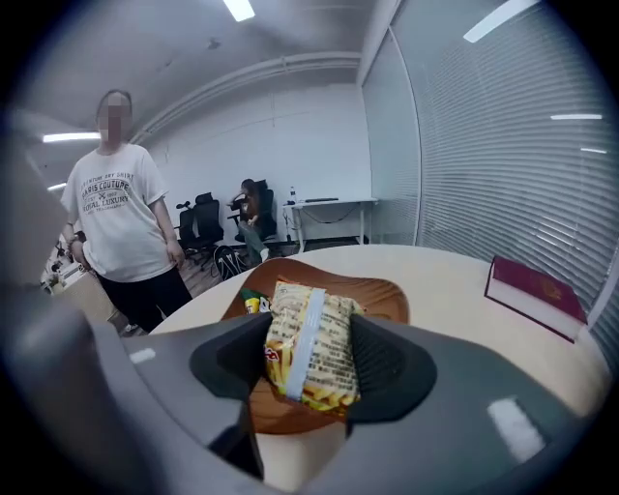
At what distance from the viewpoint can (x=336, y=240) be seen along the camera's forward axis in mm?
2364

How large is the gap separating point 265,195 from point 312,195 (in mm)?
713

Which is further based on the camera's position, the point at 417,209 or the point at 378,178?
the point at 378,178

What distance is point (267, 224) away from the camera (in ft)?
6.750

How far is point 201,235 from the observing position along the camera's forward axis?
7.243ft

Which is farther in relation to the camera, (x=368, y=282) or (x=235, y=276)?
(x=235, y=276)

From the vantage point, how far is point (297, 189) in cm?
214.4

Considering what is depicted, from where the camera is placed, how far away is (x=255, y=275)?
0.790 feet

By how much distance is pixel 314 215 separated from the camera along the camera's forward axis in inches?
83.99

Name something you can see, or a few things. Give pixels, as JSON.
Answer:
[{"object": "yellow snack packet", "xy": [308, 343]}]

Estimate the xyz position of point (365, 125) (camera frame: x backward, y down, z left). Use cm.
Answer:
(-162.8, -165.7, -72.2)

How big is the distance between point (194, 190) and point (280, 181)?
1765 mm

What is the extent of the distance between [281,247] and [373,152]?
77.86 inches

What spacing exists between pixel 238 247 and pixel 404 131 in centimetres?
290.6

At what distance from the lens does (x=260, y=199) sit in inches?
81.16

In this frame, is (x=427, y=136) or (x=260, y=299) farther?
(x=427, y=136)

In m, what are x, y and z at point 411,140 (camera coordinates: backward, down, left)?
(-0.822, -0.770, -0.727)

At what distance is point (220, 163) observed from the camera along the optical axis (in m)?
2.091
